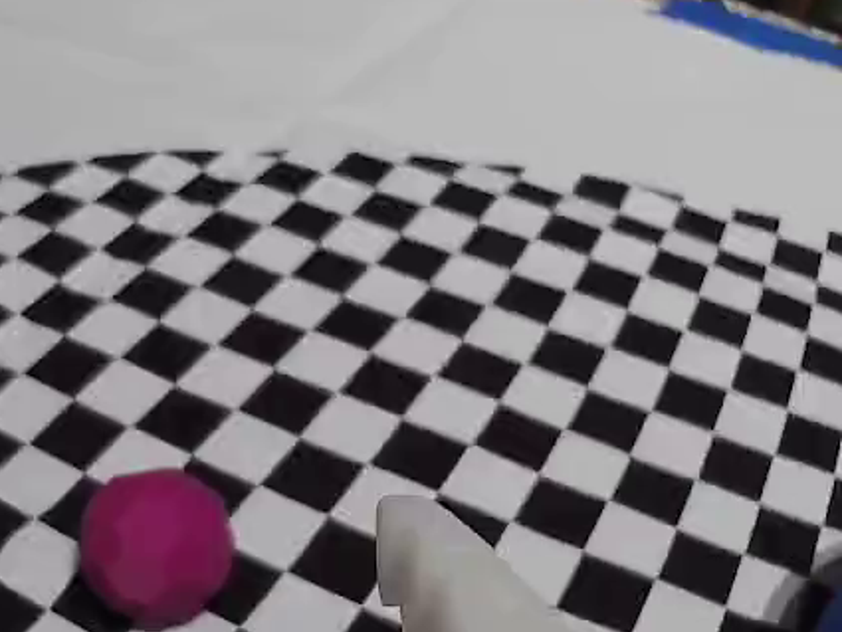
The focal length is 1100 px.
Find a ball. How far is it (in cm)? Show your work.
Pixel: (157, 547)
Edge pixels: (93, 492), (215, 594)
Size in pixels = √((215 − 93)² + (594 − 492)²) = 159 px
Real size ≈ 3.4 cm
Depth = focal length × real size ÷ size in pixels = 1100 × 3.4 ÷ 159 = 23.5 cm
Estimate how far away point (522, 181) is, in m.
0.389
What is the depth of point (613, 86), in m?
0.455
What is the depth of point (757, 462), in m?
0.277
